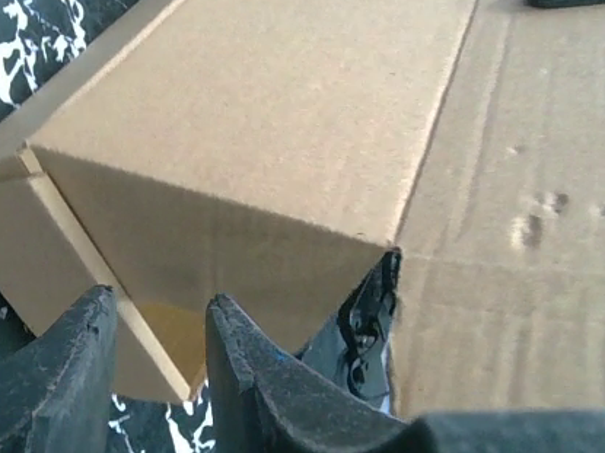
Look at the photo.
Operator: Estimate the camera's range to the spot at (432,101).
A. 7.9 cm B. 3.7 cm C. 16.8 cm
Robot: C
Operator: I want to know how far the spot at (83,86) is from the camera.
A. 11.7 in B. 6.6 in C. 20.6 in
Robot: B
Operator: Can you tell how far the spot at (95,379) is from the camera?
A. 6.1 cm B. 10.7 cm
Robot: B
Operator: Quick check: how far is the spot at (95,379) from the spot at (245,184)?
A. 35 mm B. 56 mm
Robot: B
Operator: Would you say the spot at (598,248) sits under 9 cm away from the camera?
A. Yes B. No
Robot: B
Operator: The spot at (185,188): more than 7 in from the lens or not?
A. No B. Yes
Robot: A
